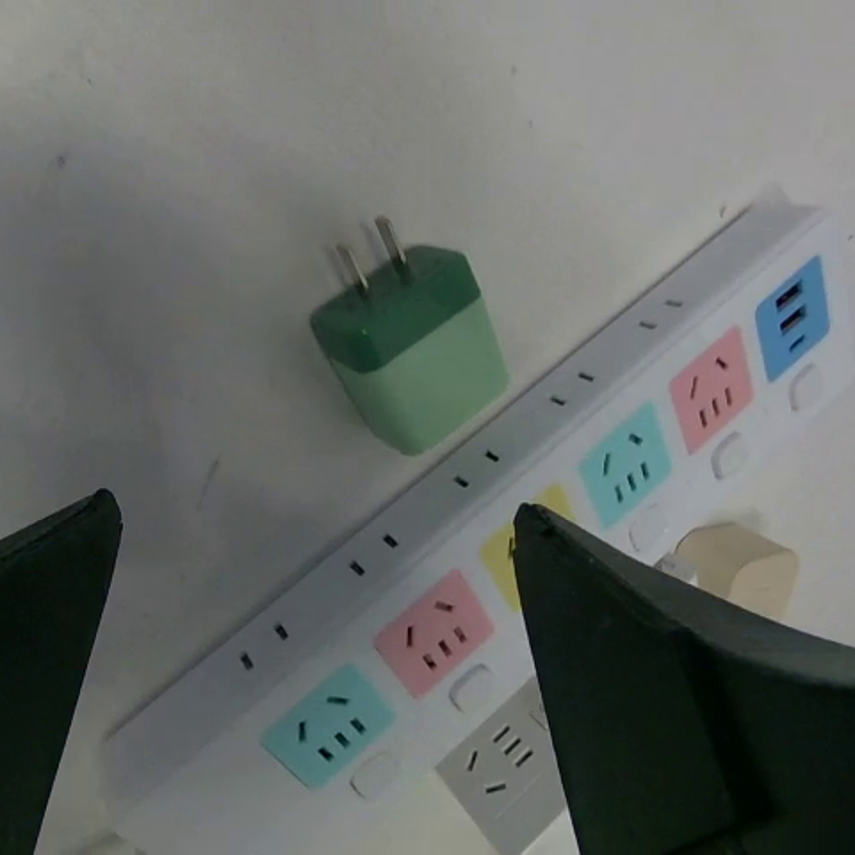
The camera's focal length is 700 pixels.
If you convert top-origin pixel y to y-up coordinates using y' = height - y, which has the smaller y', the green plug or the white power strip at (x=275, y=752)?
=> The white power strip.
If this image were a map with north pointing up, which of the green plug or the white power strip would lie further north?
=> The green plug.
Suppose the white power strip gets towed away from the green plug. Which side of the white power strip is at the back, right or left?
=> Right.
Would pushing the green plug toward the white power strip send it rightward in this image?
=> No.
